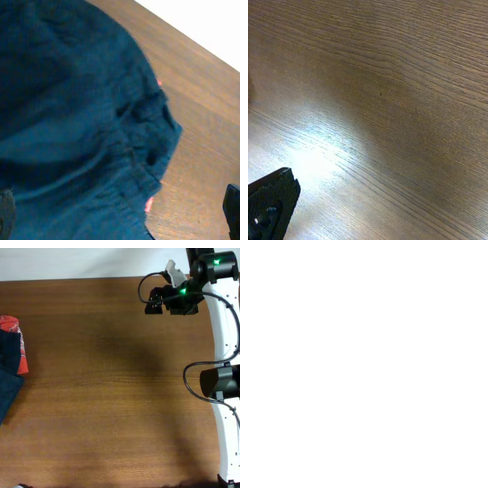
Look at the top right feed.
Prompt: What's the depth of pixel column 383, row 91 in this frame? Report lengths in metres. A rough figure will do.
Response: I'd say 0.27 m.

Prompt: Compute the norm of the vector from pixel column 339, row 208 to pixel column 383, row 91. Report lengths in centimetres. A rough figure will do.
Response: ~22 cm

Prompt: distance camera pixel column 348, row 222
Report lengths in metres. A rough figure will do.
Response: The camera is 0.36 m from pixel column 348, row 222.

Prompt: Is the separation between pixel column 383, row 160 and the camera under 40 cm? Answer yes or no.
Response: yes

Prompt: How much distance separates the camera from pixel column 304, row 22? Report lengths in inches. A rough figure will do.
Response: Somewhere near 13 in.

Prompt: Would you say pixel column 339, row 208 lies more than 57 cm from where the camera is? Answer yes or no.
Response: no

